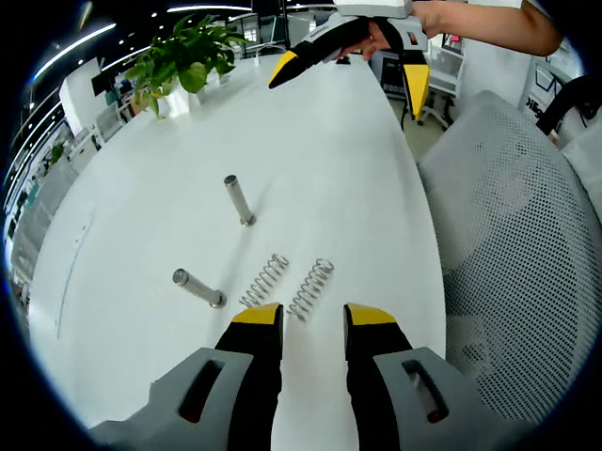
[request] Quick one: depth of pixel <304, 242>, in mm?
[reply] 182 millimeters
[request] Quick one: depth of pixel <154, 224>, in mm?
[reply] 202 millimeters
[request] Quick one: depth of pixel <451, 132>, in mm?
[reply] 190 millimeters
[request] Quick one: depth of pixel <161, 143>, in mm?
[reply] 340 millimeters
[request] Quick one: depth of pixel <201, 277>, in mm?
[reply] 162 millimeters
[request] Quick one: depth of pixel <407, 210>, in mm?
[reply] 200 millimeters
